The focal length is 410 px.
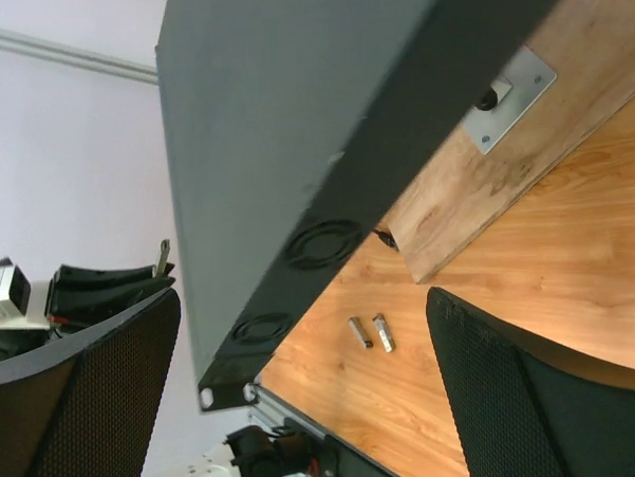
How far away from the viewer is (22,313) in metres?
0.403

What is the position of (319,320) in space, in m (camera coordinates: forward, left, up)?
(0.755, -0.004, -0.151)

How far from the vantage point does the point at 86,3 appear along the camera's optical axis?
2.723ft

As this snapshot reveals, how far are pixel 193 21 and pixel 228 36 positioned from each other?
4.46 inches

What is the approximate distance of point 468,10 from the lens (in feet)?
0.388

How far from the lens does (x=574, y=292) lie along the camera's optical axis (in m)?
0.370

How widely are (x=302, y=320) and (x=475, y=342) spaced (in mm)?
722

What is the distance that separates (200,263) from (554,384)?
24.8cm

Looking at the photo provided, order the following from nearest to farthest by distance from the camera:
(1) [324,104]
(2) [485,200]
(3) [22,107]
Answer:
(1) [324,104] → (2) [485,200] → (3) [22,107]

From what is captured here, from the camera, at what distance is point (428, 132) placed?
15.3 cm

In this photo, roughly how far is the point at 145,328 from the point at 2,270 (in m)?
0.391

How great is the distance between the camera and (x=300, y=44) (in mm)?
178

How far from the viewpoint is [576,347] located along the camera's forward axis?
366mm

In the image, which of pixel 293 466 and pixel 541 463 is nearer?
pixel 541 463

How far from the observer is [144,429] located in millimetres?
114

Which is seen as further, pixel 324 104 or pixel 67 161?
pixel 67 161

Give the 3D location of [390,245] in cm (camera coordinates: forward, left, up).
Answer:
(57.9, -10.2, -1.0)

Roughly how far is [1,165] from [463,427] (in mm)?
967

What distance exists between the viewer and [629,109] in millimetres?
340

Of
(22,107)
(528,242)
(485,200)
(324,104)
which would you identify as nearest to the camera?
(324,104)

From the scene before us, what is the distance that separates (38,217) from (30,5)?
0.426 meters

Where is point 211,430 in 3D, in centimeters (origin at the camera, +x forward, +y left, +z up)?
(96.9, 25.2, -46.0)

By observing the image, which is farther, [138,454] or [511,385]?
[138,454]
